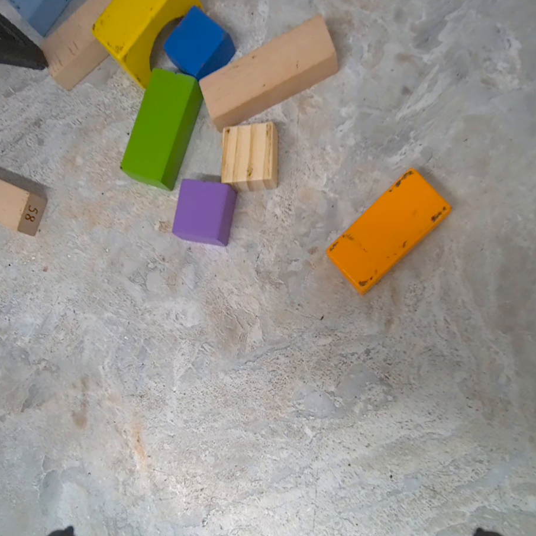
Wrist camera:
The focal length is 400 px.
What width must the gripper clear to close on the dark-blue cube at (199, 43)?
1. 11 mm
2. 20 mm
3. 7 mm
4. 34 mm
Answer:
4.
